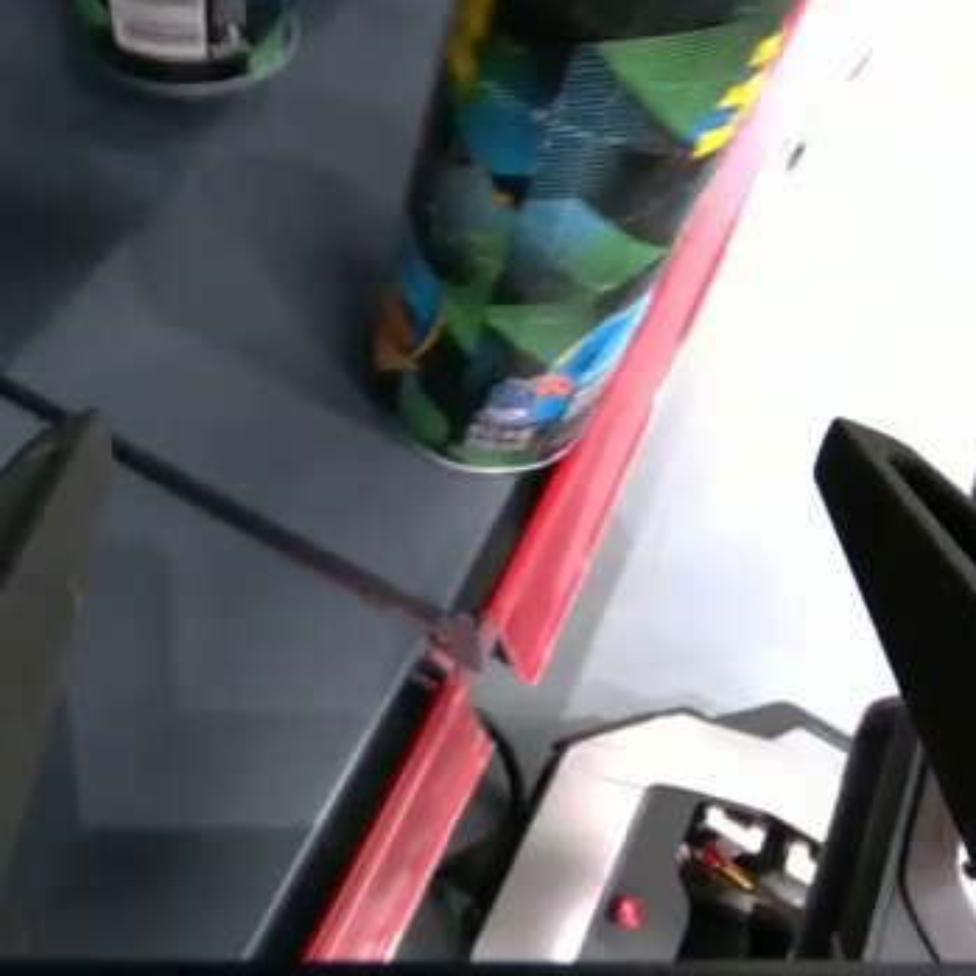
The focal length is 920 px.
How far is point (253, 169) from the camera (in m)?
0.296
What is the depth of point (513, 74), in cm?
15.1
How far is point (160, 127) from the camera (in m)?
0.300
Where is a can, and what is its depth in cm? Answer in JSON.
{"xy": [605, 62], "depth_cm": 14.3}
